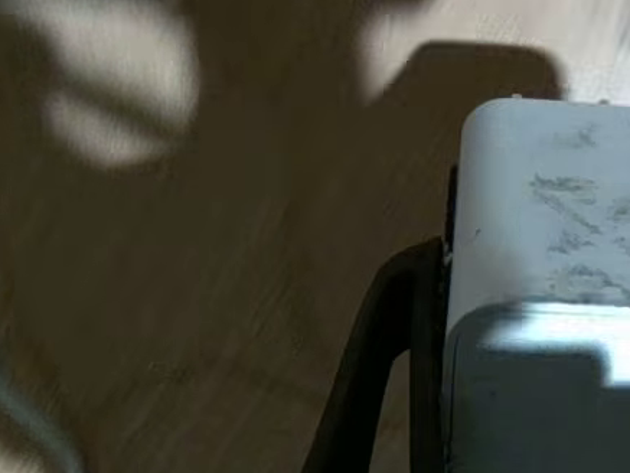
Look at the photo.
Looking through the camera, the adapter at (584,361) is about 8.8 cm away.
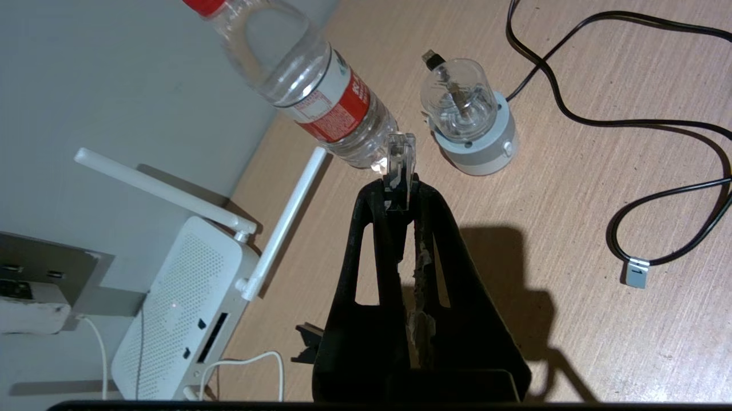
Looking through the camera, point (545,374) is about 24.4 cm away.
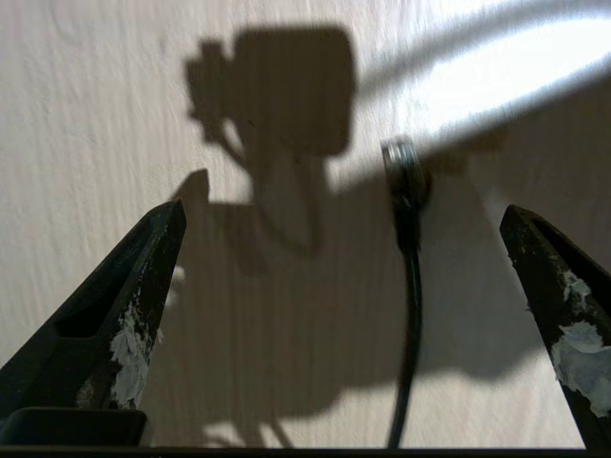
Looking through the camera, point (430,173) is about 16.6 cm away.
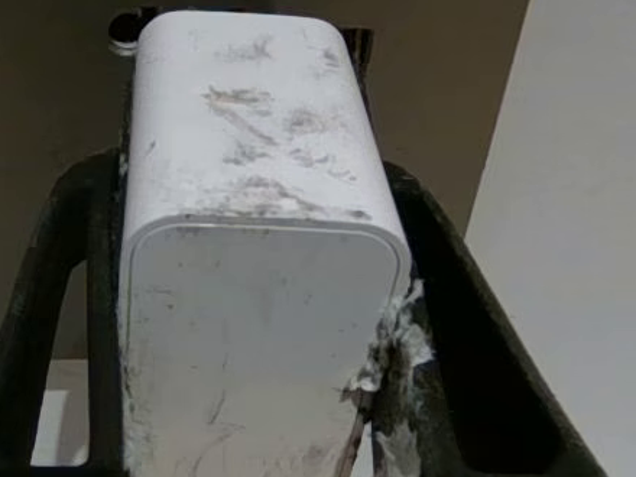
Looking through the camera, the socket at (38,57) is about 13.8 cm away.
